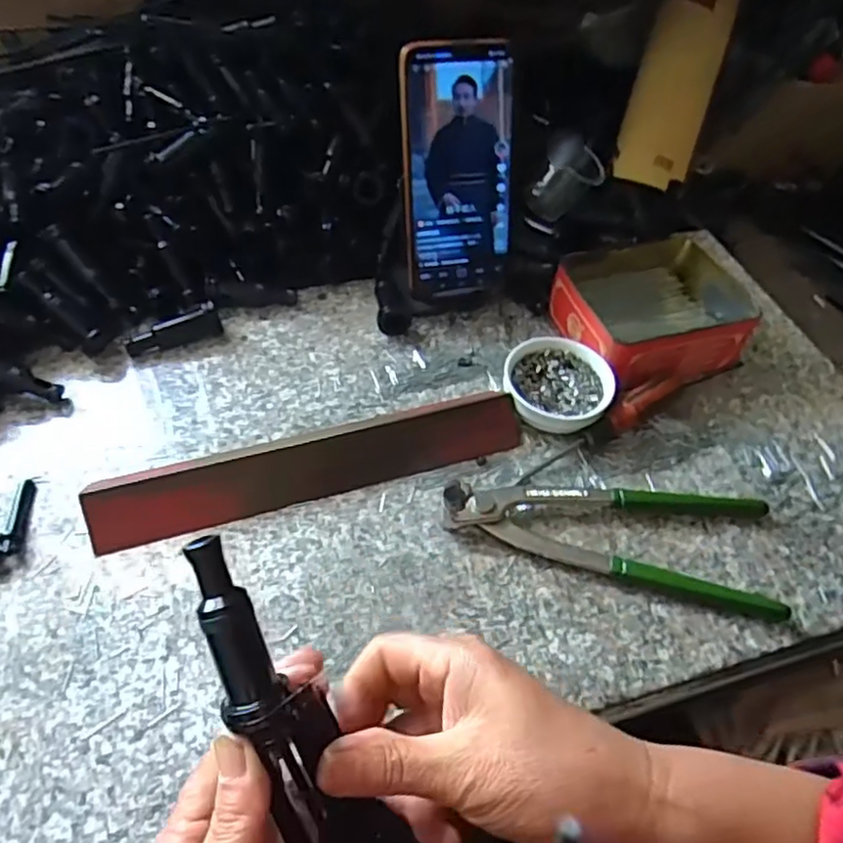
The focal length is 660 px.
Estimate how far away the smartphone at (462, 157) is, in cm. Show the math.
Edges: (456, 41), (466, 300)
Physical size across the view ≈ 17.9 cm
Apparent size = √((466 − 456)² + (300 − 41)²) = 259 px
Distance = focal length × physical size ÷ apparent size = 660 × 17.9 ÷ 259 = 45.6 cm
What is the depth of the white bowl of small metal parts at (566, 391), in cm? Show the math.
Edges: (503, 385), (616, 385)
Physical size across the view ≈ 7.7 cm
Apparent size = 616 − 503 = 113 px
Distance = focal length × physical size ÷ apparent size = 660 × 7.7 ÷ 113 = 45.0 cm
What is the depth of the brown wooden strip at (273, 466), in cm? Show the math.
Edges: (84, 521), (515, 416)
Physical size across the view ≈ 27.0 cm
Apparent size = √((515 − 84)² + (521 − 416)²) = 444 px
Distance = focal length × physical size ÷ apparent size = 660 × 27.0 ÷ 444 = 40.1 cm
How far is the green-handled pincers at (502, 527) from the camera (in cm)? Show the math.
Edges: (444, 526), (783, 603)
Physical size across the view ≈ 20.6 cm
Apparent size = √((783 − 444)² + (603 − 526)²) = 348 px
Distance = focal length × physical size ÷ apparent size = 660 × 20.6 ÷ 348 = 39.1 cm
